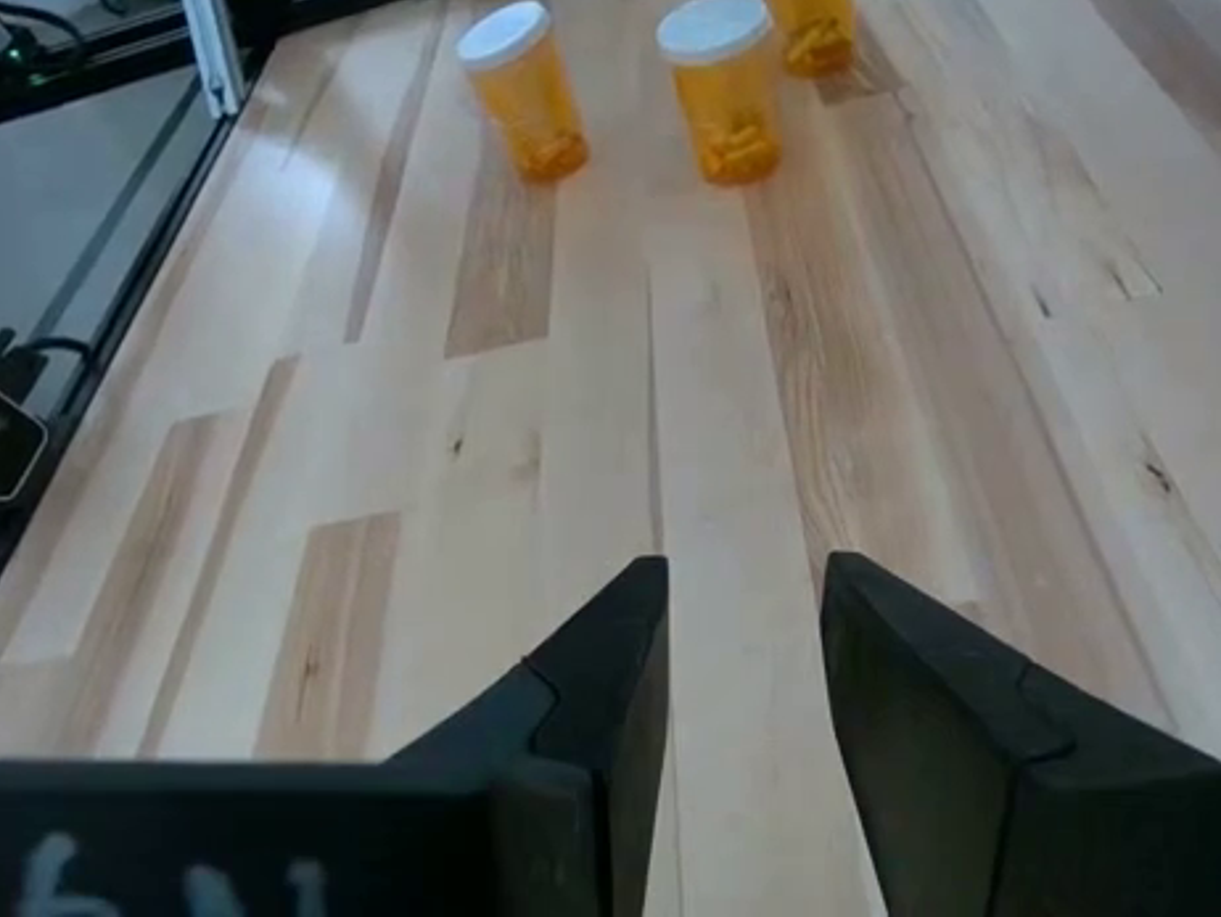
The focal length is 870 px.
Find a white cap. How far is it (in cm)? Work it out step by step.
Pixel: (712, 30)
Edge pixels: (659, 46), (767, 10)
Size in the image = sqrt((767 - 659)^2 + (46 - 10)^2) = 114 px
True size: about 4.4 cm
Depth = focal length * true size / size in the image = 870 * 4.4 / 114 = 33.6 cm
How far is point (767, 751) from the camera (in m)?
0.223
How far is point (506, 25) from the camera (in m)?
0.379
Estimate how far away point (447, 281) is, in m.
0.393
